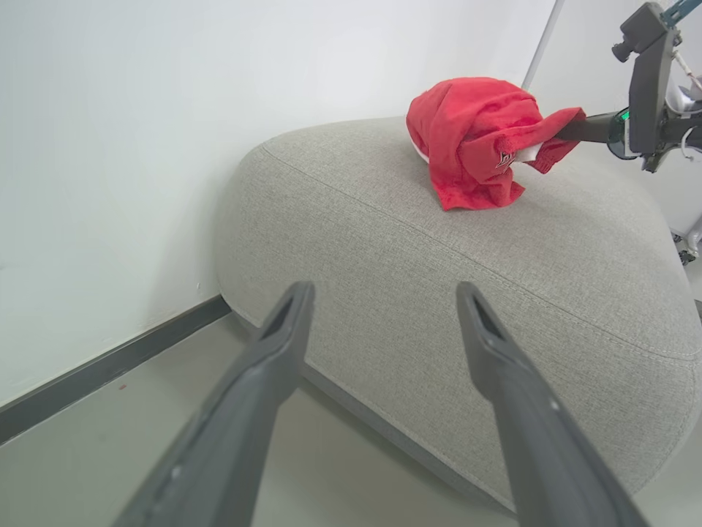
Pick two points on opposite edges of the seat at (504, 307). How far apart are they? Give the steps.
Real span ≈ 50.1 cm
Opposite edges: (265, 142), (689, 434)
Span in the image = √((689 - 265)² + (434 - 142)²) = 515 px
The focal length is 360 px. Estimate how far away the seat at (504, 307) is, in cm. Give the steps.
Distance = focal length × real span / span in the image = 360 × 50.1 / 515 = 35.0 cm
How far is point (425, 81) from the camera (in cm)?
75.5
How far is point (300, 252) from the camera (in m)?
0.373
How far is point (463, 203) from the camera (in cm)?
34.0
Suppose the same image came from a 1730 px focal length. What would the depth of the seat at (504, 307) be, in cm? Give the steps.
Distance = focal length × real span / span in the image = 1730 × 50.1 / 515 = 168.3 cm
